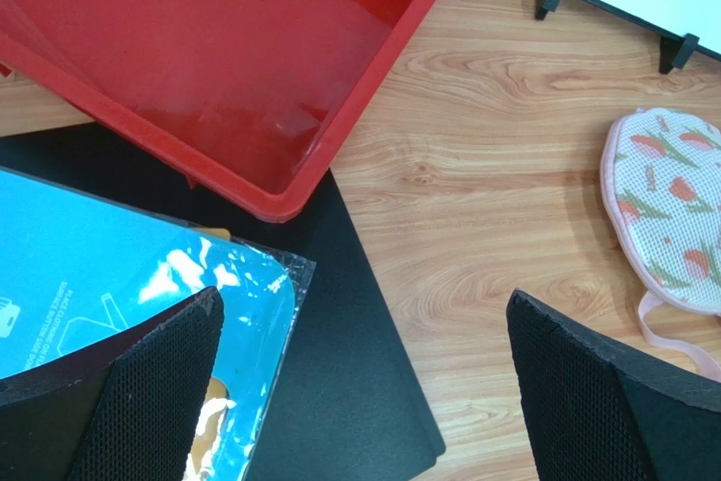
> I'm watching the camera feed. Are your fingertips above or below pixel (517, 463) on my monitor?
above
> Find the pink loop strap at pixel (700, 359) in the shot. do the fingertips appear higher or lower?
higher
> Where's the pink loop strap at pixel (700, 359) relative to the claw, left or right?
right
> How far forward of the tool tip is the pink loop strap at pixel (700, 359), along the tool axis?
115 mm
